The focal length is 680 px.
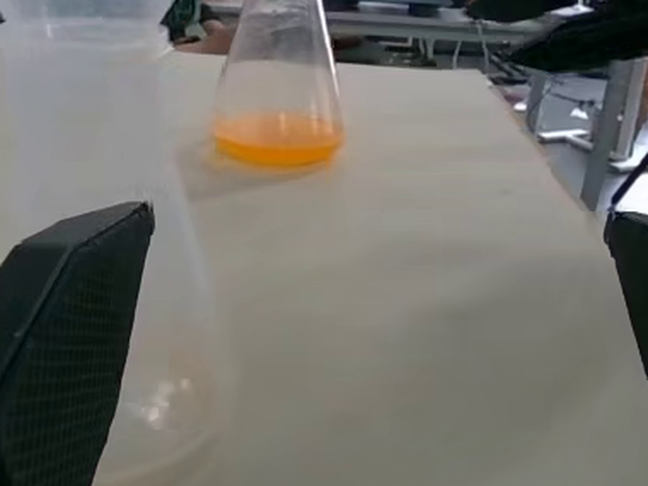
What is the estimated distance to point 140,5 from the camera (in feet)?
0.525

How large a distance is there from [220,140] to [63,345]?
416 millimetres

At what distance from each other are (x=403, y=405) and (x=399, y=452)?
0.023m

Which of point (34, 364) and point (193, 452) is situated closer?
point (34, 364)

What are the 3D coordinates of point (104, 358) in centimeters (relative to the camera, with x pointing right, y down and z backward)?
(-2.7, 1.4, -8.3)

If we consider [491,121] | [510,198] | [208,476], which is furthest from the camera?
[491,121]

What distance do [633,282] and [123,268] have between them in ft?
0.236

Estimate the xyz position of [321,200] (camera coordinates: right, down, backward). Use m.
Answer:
(-0.002, -0.027, -0.414)

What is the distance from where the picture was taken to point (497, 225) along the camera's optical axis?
0.391m

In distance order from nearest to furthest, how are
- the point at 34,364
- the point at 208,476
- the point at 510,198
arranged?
the point at 34,364 → the point at 208,476 → the point at 510,198

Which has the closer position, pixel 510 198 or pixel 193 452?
pixel 193 452

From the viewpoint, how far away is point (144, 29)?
16.2 cm

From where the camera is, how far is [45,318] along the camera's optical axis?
0.067 metres

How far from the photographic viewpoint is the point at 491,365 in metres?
0.265

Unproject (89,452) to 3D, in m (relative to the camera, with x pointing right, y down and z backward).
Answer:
(-0.027, 0.024, -0.079)

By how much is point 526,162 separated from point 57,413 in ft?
1.550

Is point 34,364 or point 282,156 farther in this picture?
point 282,156

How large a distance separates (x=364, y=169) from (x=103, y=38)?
12.56 inches

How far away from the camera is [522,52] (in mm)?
360

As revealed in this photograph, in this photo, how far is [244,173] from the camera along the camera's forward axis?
449 millimetres

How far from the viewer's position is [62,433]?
0.234ft

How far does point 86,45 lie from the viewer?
6.19 inches
